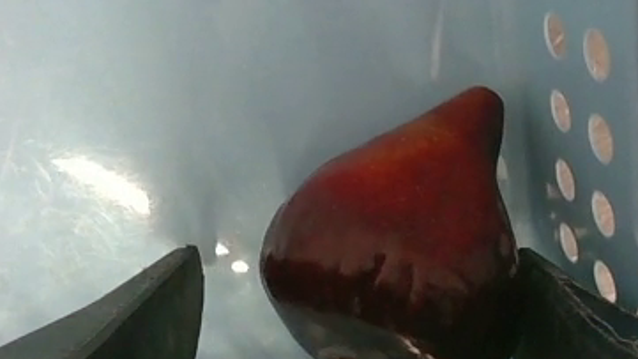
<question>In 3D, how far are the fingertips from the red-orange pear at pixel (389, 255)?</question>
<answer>approx. 0.9 in</answer>
